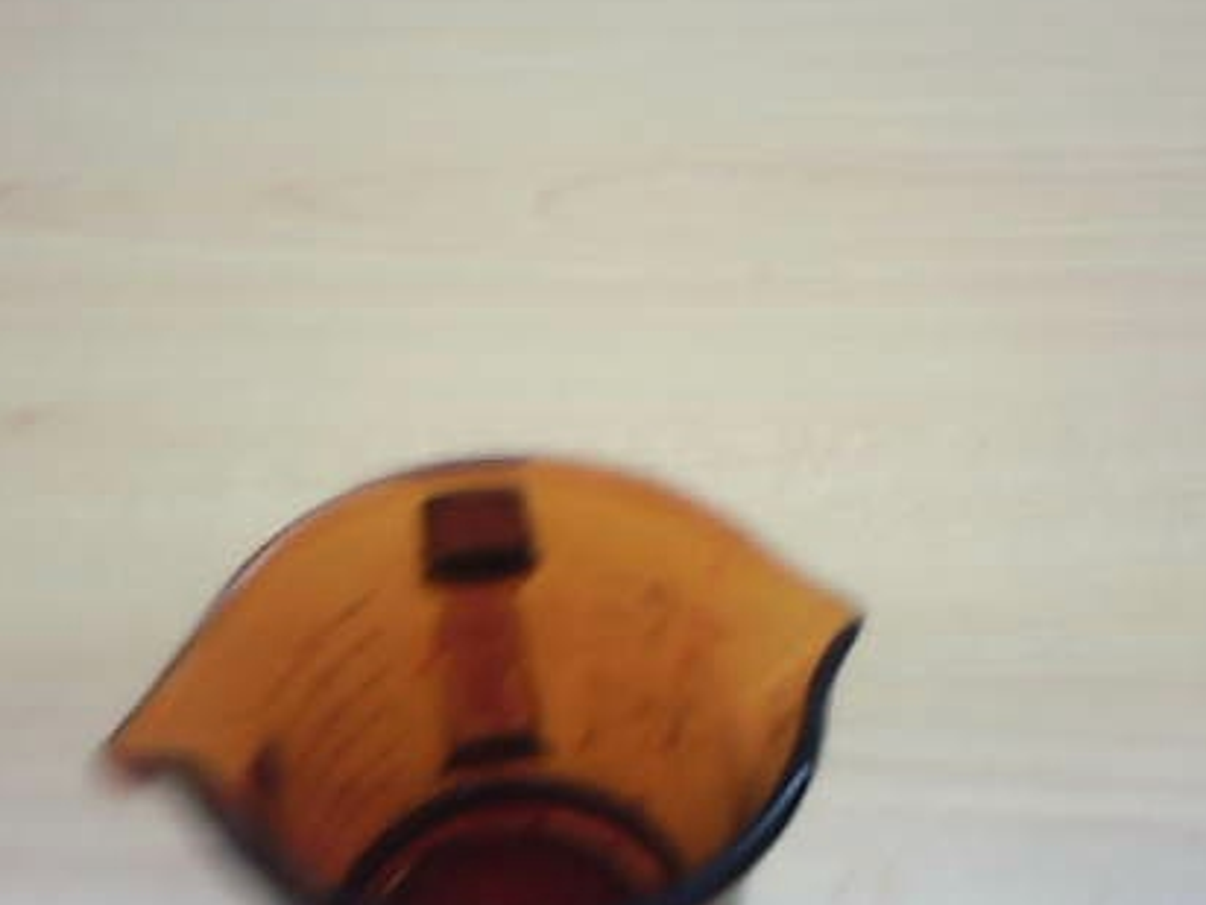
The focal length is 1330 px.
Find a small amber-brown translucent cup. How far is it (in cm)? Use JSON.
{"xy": [496, 710], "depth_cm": 16.3}
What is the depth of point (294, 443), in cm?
24.1
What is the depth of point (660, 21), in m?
0.383
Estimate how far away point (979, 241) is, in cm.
29.9
